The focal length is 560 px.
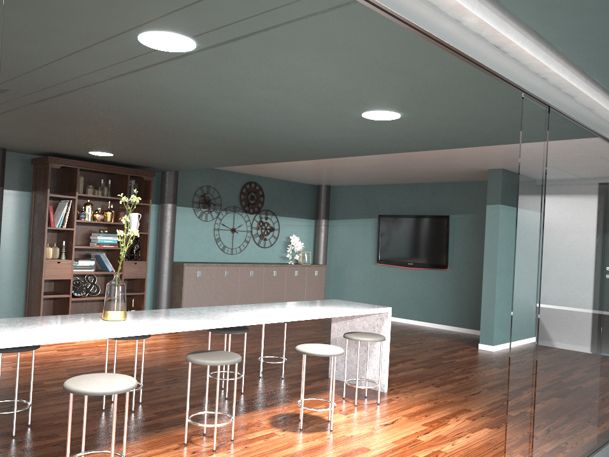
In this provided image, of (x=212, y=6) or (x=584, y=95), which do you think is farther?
(x=584, y=95)

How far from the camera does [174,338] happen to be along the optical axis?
21.5 ft

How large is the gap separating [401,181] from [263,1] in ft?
23.0

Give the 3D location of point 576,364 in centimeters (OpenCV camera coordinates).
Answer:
(143, 71, 295)

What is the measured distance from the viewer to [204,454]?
311cm

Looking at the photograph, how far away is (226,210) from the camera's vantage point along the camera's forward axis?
8.67 meters

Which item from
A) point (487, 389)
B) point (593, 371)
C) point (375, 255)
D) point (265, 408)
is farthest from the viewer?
point (375, 255)

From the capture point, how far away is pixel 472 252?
8238 millimetres

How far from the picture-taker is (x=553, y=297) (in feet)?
8.80

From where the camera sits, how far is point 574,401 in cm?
295

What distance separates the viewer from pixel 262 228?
30.2ft

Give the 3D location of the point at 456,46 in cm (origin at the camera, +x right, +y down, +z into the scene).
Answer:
(51, -61, 190)

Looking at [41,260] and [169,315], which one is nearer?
[169,315]

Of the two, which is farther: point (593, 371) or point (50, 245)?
point (50, 245)

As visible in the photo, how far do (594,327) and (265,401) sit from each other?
229cm

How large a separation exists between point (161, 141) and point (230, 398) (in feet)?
7.69

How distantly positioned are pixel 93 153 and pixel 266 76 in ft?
12.6

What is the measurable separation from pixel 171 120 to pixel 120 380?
2.13m

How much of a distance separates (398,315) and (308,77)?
22.0 ft

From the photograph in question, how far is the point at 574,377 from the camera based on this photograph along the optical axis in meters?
2.93

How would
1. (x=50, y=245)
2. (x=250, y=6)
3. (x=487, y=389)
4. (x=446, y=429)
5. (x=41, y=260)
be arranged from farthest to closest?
(x=50, y=245), (x=41, y=260), (x=487, y=389), (x=446, y=429), (x=250, y=6)

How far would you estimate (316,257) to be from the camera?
10.0 meters

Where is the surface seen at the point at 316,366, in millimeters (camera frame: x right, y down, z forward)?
(114, 1338, 5450)
